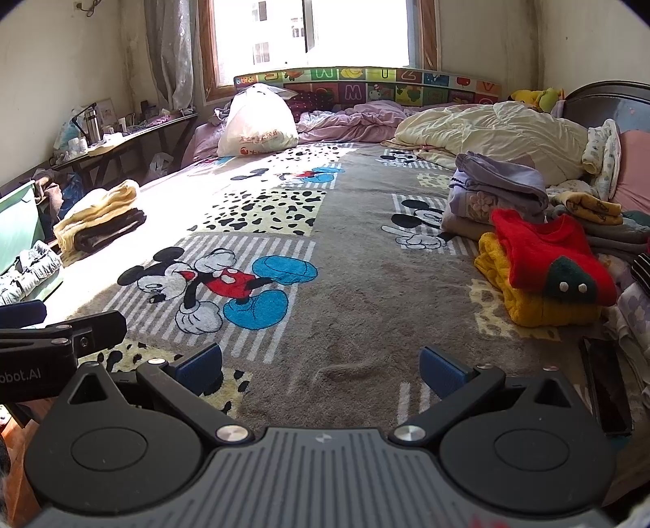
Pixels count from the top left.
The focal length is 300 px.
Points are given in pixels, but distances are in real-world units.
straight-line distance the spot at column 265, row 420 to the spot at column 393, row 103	66 inches
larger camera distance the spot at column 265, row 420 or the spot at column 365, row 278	the spot at column 365, row 278
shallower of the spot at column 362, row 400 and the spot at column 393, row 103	the spot at column 362, row 400
